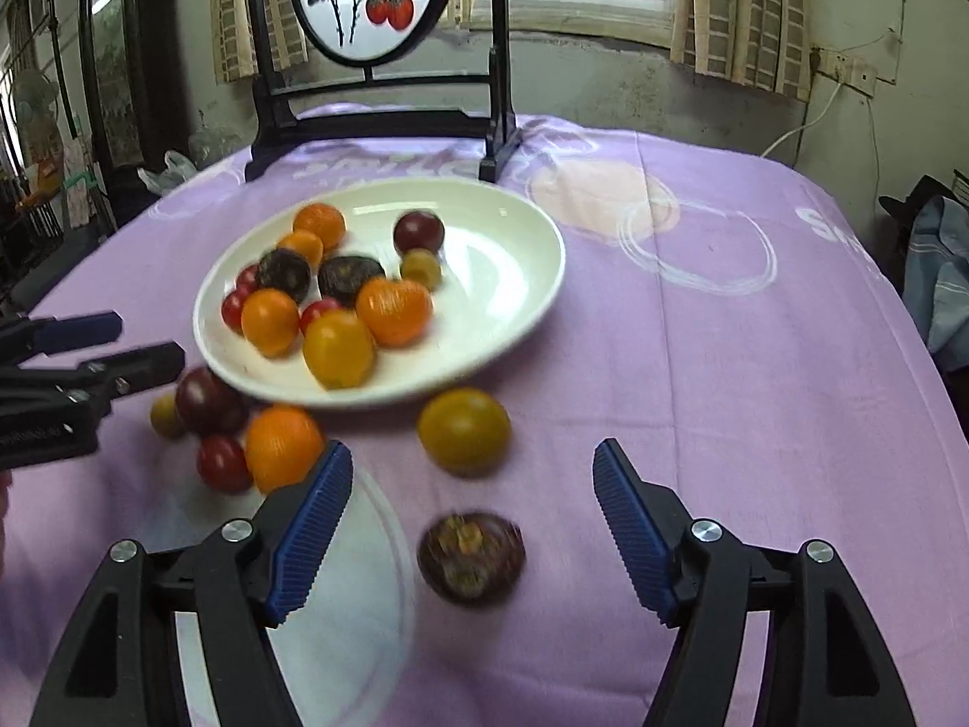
[request] What is the Euclidean distance between the yellow-orange fruit seen at x=463, y=430 and the white plate seen at x=514, y=274?
[reply] 13.9 cm.
[request] need width of the yellow-orange fruit seen at x=463, y=430
[reply] 4.2 cm.
[request] Tell me which of the yellow-orange fruit seen at x=463, y=430 and the dark brown fruit seen at x=470, y=555 sits nearer to the lens.
[reply] The dark brown fruit.
